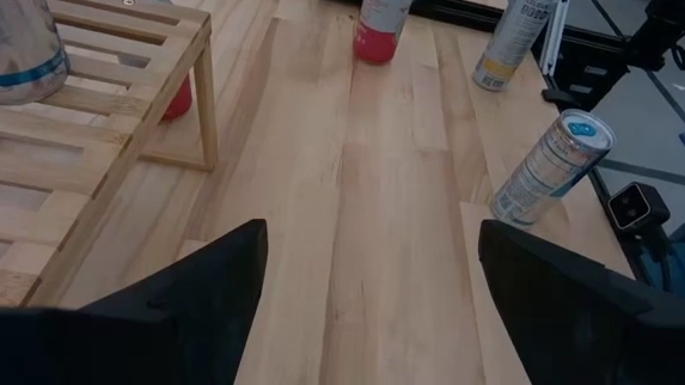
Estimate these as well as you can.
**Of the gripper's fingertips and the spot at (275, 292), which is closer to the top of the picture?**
The gripper's fingertips

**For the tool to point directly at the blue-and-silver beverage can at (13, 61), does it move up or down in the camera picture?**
Up

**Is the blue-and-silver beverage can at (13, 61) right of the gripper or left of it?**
Left

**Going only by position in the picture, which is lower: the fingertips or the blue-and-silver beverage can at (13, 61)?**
The fingertips

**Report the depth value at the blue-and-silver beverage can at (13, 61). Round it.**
7 inches

